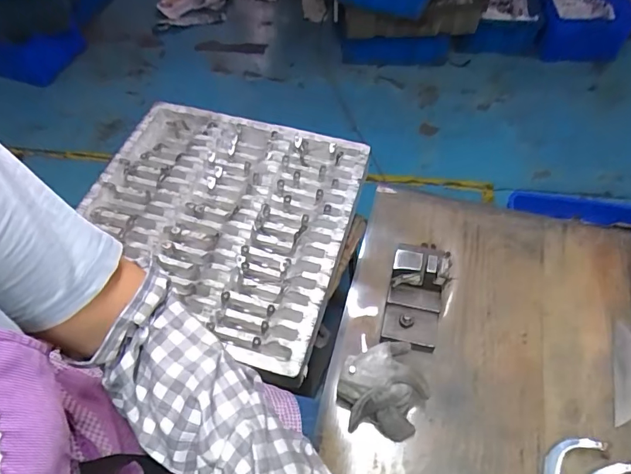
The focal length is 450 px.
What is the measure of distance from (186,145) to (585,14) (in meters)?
2.184

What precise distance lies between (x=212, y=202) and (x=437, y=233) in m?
0.523

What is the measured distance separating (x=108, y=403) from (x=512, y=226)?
539 millimetres

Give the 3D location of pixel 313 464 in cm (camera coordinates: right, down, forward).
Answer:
(-0.2, 16.8, 33.3)

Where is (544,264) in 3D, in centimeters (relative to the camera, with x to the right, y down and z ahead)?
(30.0, 3.6, 58.7)

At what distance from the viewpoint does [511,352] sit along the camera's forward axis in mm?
526

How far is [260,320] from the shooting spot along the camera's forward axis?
0.818 m

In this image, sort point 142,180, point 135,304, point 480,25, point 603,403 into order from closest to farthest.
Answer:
1. point 135,304
2. point 603,403
3. point 142,180
4. point 480,25

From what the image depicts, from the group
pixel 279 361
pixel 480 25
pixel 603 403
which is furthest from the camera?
pixel 480 25

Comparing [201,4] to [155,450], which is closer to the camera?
[155,450]

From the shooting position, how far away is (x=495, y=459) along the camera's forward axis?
0.464 m

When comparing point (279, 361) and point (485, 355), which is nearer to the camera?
point (485, 355)

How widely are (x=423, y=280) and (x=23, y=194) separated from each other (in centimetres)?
39.4

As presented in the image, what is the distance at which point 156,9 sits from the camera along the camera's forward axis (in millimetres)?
2177

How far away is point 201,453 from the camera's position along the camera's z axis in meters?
0.313

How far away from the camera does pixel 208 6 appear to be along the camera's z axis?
214.1cm

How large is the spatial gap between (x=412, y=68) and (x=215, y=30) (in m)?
0.934

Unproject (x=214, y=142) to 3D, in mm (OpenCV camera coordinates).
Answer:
(-232, -216, 1028)

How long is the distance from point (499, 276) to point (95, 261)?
1.565 ft

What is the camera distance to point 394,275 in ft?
1.683

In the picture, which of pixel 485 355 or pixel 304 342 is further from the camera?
pixel 304 342

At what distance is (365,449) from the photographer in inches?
18.59

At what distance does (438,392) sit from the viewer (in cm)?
49.7
